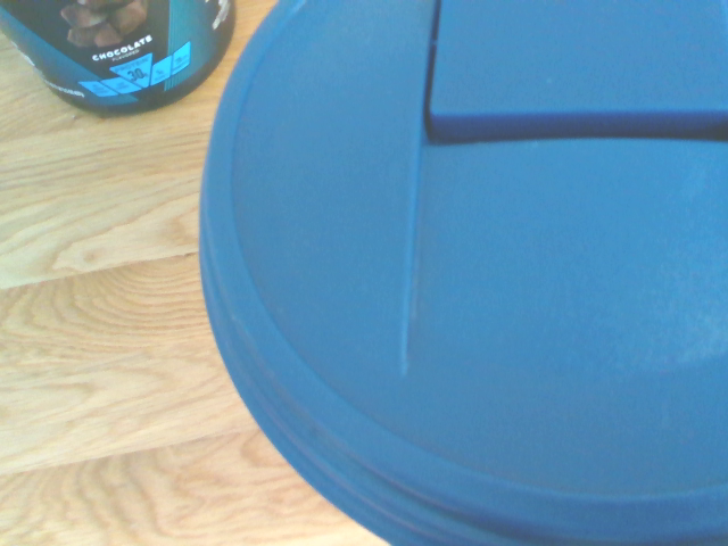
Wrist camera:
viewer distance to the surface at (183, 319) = 0.359 metres
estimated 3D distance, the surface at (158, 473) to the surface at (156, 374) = 0.049 metres
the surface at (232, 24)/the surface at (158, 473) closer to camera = the surface at (158, 473)
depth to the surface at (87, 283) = 0.376 metres
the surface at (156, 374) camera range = 0.347 metres
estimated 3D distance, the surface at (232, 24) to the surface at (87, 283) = 0.180 metres
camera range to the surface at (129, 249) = 0.382 metres
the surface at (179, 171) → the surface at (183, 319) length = 0.094 metres
